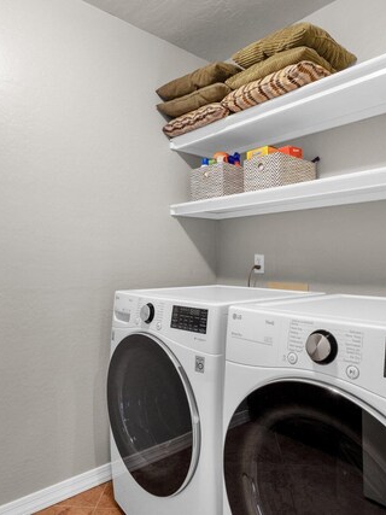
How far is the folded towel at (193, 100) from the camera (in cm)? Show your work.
Endpoints: (159, 113), (229, 89)
Physical span ≈ 36.2 cm
Span in pixels = √((229 − 159)² + (113 − 89)²) = 74 px
Focal length ≈ 350 px
Distance = focal length × physical span / span in pixels = 350 × 36.2 / 74 = 171.2 cm
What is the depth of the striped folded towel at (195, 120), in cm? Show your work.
Endpoints: (163, 133), (225, 107)
Physical span ≈ 33.0 cm
Span in pixels = √((225 − 163)² + (133 − 107)²) = 67 px
Distance = focal length × physical span / span in pixels = 350 × 33.0 / 67 = 172.4 cm
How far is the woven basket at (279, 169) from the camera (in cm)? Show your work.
Endpoints: (243, 178), (315, 165)
Physical span ≈ 31.8 cm
Span in pixels = √((315 − 243)² + (178 − 165)²) = 73 px
Distance = focal length × physical span / span in pixels = 350 × 31.8 / 73 = 152.5 cm
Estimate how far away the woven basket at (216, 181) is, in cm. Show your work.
Endpoints: (189, 184), (243, 176)
Physical span ≈ 27.2 cm
Span in pixels = √((243 − 189)² + (184 − 176)²) = 55 px
Distance = focal length × physical span / span in pixels = 350 × 27.2 / 55 = 173.1 cm
